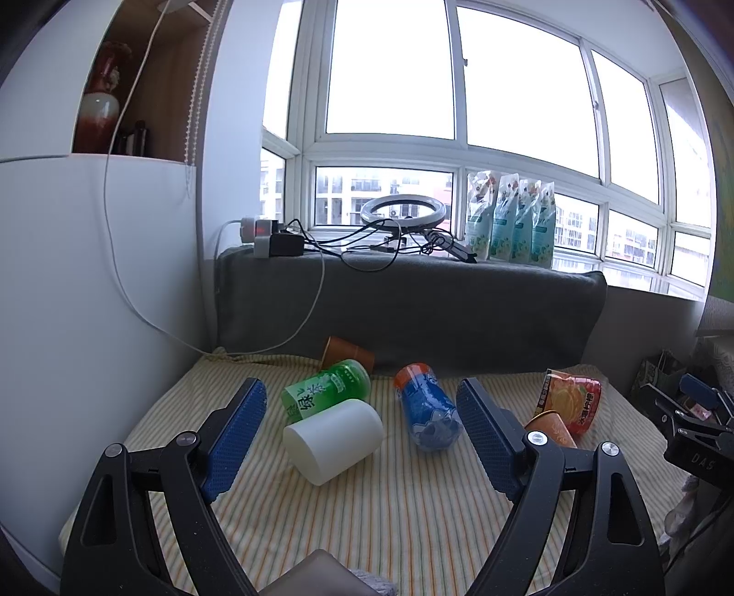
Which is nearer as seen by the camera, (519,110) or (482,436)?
(482,436)

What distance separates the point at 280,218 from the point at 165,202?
77.3 cm

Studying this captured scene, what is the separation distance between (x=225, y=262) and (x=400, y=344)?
1.217 feet

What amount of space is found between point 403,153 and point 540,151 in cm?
72.4

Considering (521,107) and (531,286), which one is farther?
(521,107)

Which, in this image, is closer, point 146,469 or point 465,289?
point 146,469

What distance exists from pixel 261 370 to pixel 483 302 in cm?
41.8

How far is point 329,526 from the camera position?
20.6 centimetres

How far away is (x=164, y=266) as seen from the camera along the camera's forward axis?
41.0 centimetres

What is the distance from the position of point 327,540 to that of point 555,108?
5.936ft

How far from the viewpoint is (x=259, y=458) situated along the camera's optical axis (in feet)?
0.932

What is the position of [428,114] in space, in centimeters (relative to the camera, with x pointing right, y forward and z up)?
(30.6, 104.6, 86.0)

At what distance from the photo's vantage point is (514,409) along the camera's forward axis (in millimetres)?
373

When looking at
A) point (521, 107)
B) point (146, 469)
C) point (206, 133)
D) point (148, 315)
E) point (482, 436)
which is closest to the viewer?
point (146, 469)

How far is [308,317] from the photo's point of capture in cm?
49.9

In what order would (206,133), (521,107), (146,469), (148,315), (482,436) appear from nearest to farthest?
(146,469) → (482,436) → (148,315) → (206,133) → (521,107)

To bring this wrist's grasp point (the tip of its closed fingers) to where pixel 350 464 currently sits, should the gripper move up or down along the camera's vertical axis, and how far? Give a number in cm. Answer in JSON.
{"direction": "down", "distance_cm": 13.7}

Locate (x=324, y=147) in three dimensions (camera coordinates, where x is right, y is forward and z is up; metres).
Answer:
(-0.163, 1.103, 0.690)

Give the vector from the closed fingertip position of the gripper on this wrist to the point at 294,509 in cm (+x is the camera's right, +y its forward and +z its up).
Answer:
(-6.6, 9.1, -17.0)

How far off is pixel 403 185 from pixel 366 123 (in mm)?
343

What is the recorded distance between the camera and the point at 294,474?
0.877 feet

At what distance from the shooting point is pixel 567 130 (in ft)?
3.221

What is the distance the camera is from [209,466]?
0.064 m

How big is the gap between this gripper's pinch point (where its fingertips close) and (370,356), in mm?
349

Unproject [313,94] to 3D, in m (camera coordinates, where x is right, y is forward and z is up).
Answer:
(-0.217, 1.017, 0.955)

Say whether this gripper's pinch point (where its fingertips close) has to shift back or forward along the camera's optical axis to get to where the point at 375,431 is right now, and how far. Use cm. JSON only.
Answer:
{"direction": "forward", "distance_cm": 15.5}

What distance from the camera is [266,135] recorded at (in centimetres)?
75.9
